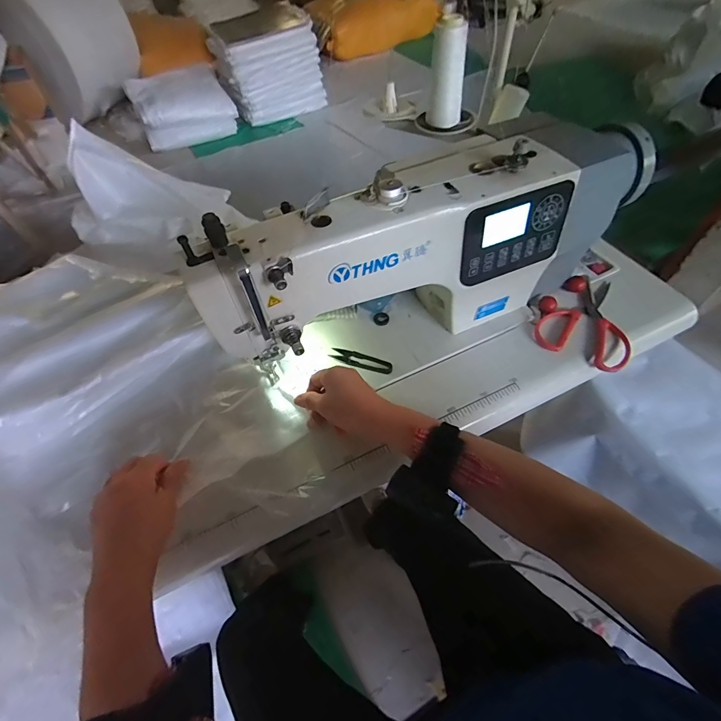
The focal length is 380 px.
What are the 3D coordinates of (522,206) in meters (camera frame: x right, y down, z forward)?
(0.192, -0.182, 0.454)

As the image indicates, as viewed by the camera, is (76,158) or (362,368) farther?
(76,158)

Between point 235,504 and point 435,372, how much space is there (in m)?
0.335

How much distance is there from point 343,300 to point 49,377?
0.413 metres

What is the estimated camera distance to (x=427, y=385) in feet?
1.969

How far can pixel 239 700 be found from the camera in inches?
20.14

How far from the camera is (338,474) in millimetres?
481

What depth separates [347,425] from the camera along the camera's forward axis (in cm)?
46.8

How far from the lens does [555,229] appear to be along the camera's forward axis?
0.500m

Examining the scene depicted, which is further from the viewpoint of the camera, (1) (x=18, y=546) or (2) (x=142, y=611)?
(1) (x=18, y=546)

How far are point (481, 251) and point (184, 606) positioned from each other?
35.79 inches

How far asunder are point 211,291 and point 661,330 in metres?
0.694

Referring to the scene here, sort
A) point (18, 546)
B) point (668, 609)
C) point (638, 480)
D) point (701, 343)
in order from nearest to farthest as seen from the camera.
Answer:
point (668, 609) → point (18, 546) → point (638, 480) → point (701, 343)

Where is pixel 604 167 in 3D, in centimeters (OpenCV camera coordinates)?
(35.8, -28.3, 56.2)

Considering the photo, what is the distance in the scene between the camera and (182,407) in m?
0.538

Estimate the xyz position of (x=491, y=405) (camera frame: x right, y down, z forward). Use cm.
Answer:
(18.1, 6.2, 53.0)

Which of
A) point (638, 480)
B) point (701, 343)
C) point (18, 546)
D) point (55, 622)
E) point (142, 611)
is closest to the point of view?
point (142, 611)

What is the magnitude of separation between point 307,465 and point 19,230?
2039 mm

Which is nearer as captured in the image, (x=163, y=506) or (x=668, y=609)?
(x=668, y=609)

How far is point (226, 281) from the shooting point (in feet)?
1.207

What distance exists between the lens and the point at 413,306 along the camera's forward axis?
0.642 meters

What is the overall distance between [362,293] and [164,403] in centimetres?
33.1

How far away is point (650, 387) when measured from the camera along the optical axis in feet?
2.538
